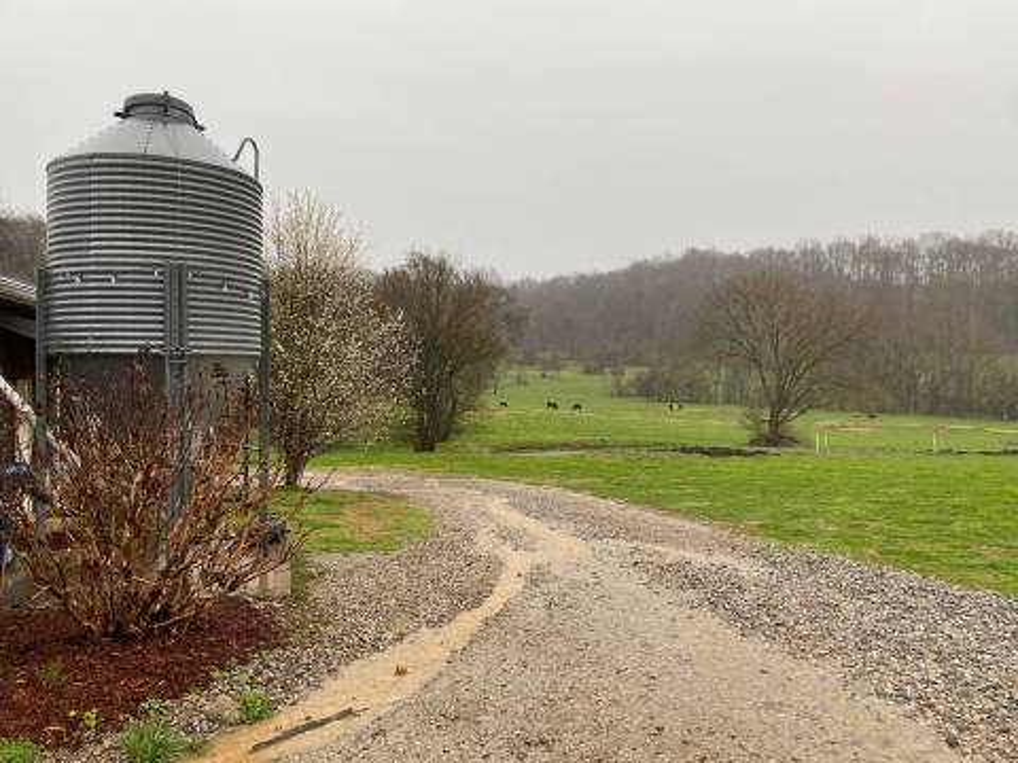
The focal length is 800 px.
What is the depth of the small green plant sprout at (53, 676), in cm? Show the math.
Edge pixels: (51, 660), (51, 688)
Real size ~ 26.1 cm
Size in pixels = 688 - 660 = 28 px
Distance = focal length * real size / size in pixels = 800 * 26.1 / 28 = 745.7 cm
